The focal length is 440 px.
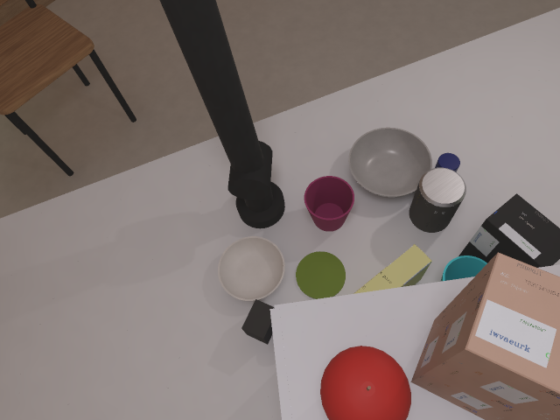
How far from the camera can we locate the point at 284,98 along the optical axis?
2057mm

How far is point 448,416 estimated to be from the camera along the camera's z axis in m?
0.39

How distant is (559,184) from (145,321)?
2.600 ft

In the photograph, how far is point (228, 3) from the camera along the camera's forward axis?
2402 mm

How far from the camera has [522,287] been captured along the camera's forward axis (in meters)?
0.25

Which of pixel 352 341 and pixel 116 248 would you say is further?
pixel 116 248

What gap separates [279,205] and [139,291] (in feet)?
0.98

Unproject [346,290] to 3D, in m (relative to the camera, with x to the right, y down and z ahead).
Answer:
(0.114, 0.140, 0.757)

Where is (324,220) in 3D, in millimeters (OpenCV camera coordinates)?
(75, 17, 740)

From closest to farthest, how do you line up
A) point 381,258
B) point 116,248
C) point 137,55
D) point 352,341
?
point 352,341, point 381,258, point 116,248, point 137,55

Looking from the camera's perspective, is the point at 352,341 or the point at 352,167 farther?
the point at 352,167

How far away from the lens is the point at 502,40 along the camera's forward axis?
978mm

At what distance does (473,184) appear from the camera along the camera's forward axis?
2.707ft

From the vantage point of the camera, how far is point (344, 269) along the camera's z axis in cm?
77.0

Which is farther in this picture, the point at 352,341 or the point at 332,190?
the point at 332,190

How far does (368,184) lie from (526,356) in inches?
24.24

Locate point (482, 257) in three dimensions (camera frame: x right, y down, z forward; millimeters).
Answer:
(313, 74, 675)

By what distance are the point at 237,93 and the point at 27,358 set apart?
59.8cm

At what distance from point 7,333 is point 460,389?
0.78 m

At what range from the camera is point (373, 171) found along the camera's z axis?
85.4 cm

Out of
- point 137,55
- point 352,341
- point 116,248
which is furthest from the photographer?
point 137,55

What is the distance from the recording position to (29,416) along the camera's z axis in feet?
2.34

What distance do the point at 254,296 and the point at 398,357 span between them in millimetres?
378
